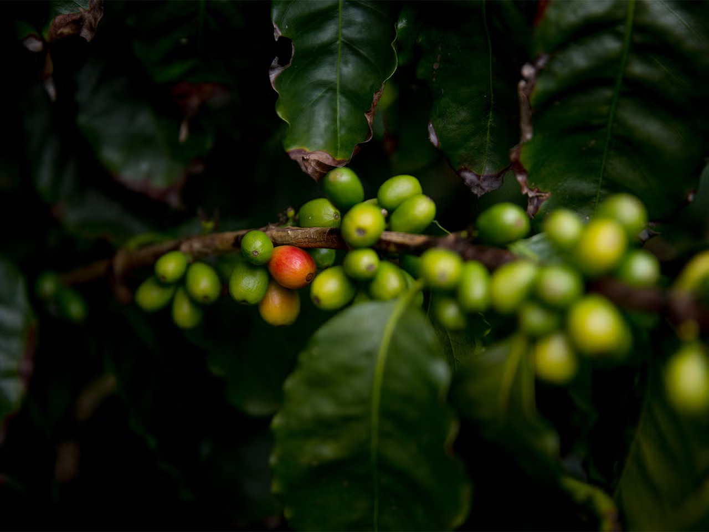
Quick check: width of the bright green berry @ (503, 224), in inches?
0.4

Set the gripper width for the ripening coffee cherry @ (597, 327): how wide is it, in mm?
13

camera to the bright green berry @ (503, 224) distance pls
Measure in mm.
202

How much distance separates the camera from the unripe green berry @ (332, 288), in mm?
219

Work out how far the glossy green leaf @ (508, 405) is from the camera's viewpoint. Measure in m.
0.195

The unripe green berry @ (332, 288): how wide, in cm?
1.2

